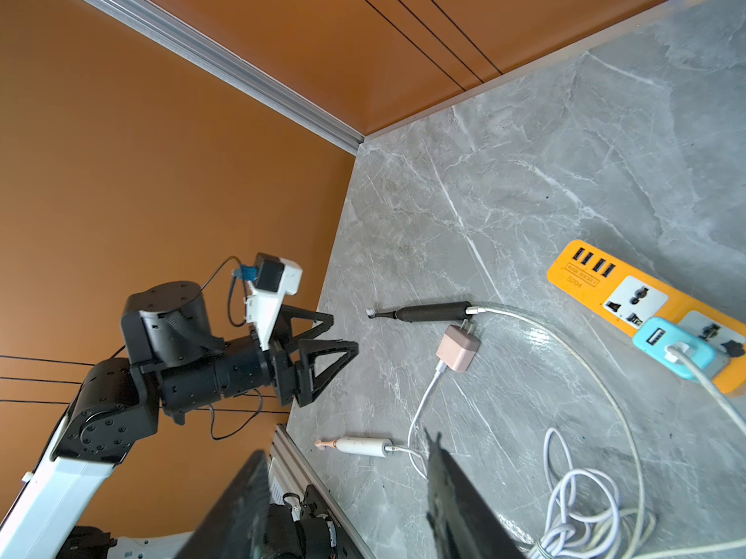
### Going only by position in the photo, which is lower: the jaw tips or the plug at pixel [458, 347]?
The jaw tips are lower in the photo.

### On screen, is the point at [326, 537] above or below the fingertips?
The point at [326, 537] appears below the fingertips in the photo.

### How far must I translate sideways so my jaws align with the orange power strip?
Roughly 24.1 centimetres right.

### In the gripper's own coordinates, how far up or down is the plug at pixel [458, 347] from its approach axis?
Go 17.6 centimetres down.

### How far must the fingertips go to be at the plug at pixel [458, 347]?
It's 36.4 centimetres.

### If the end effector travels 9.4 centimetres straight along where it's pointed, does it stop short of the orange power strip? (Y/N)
Y.

